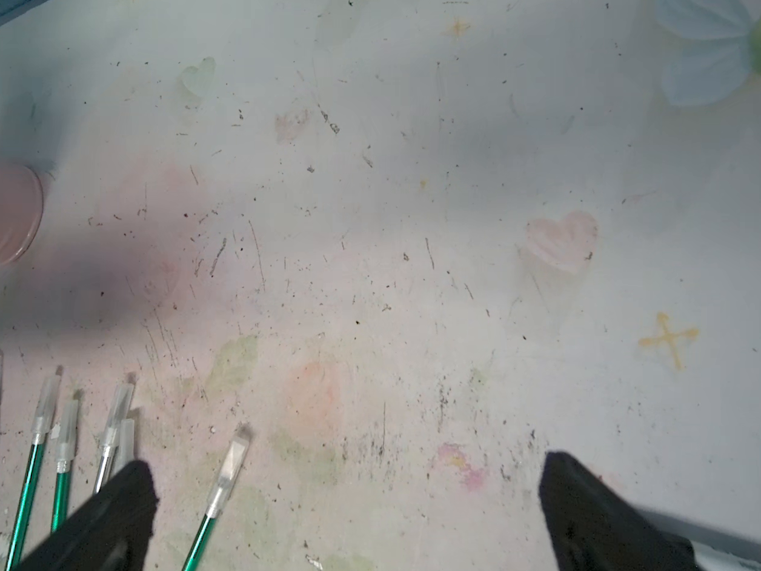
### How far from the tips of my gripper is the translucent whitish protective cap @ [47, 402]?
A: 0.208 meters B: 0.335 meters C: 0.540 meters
B

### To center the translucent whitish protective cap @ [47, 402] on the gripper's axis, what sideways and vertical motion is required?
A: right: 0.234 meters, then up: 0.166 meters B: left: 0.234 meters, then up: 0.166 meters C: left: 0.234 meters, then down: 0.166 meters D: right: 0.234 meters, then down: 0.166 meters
C

